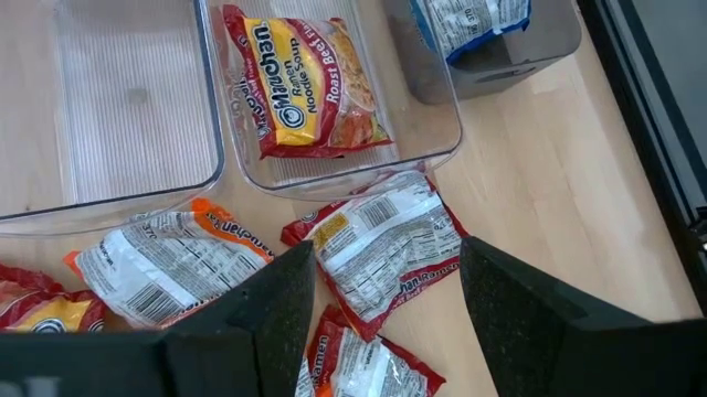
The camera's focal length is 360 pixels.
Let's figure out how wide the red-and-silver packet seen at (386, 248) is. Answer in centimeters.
11.8 centimeters.

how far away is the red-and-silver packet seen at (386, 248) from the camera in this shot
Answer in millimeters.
302 millimeters.

